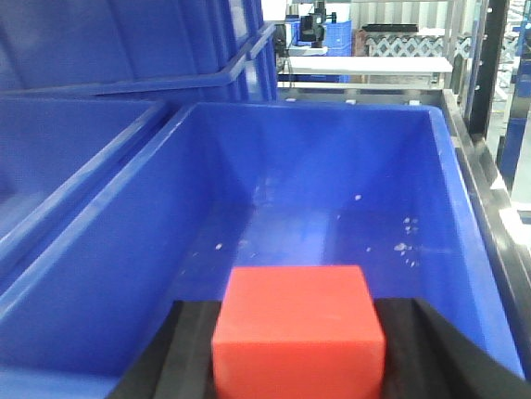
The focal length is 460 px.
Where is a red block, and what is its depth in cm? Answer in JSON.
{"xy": [299, 341], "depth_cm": 8.8}
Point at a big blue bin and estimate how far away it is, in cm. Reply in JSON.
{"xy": [291, 184], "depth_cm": 71.3}
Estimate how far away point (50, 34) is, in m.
0.66
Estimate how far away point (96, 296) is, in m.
0.43
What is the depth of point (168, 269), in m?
0.57
